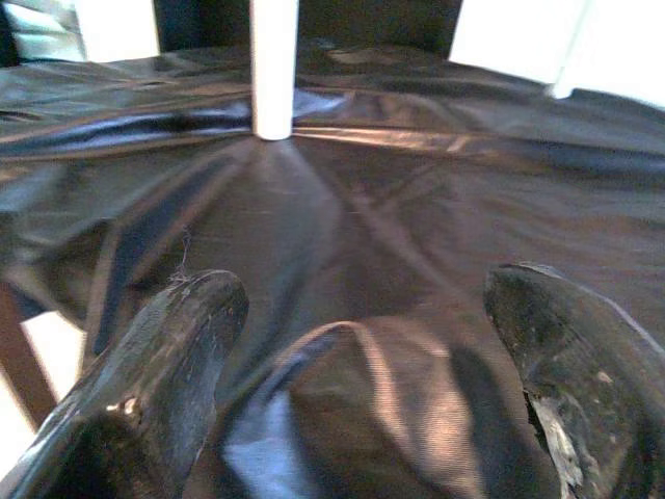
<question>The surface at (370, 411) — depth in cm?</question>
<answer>11.7 cm.</answer>
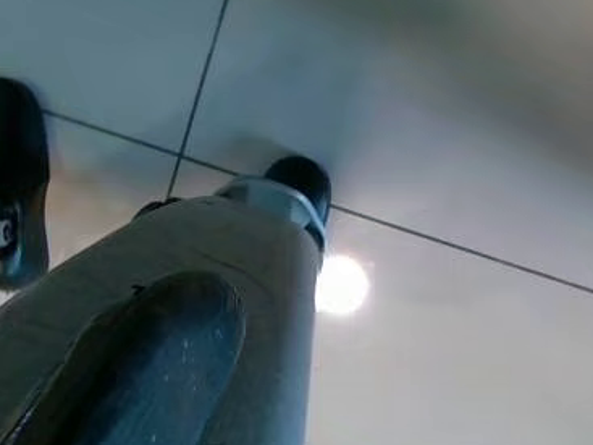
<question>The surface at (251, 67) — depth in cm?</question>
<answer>59.2 cm.</answer>
